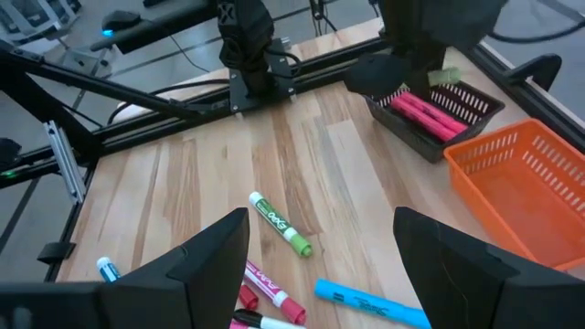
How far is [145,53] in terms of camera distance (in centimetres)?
278.6

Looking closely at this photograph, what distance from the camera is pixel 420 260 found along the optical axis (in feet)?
0.290

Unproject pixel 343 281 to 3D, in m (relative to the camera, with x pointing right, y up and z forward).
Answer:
(0.056, -0.130, 0.334)

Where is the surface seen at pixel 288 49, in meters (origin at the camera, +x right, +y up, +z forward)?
(-0.011, 0.260, 0.664)

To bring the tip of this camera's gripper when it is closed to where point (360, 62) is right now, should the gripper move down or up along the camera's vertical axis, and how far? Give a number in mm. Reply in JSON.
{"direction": "up", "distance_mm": 132}

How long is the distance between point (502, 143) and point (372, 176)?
0.157 m

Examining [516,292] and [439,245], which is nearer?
[516,292]

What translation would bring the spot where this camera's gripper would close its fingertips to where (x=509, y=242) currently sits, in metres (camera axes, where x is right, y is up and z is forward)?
(0.195, -0.055, 0.170)

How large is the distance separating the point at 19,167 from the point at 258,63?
21.88 inches

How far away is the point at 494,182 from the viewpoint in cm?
35.9

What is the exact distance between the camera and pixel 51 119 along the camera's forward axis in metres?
0.511

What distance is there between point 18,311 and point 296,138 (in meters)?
0.459

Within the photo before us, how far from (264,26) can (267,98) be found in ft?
0.399

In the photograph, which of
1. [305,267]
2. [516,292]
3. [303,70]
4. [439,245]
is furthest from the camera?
[303,70]

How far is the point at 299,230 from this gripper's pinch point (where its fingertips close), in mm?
285

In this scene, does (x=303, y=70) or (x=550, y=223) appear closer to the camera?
(x=550, y=223)

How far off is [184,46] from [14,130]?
1555 mm

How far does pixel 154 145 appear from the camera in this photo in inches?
22.64

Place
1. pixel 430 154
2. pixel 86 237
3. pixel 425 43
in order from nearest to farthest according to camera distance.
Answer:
pixel 425 43 < pixel 430 154 < pixel 86 237

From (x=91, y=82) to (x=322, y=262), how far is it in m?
0.455

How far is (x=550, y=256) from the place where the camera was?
297 millimetres

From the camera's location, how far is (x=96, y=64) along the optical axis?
2829mm

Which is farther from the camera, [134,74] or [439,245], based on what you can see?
[134,74]

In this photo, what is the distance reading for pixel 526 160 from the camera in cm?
35.6

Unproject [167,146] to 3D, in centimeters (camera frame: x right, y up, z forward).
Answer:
(-23.9, 3.6, 56.3)

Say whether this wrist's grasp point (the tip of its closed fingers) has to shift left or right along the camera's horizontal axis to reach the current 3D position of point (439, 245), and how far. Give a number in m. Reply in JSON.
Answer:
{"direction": "right", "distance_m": 0.028}

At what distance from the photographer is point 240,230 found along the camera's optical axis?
0.092 metres
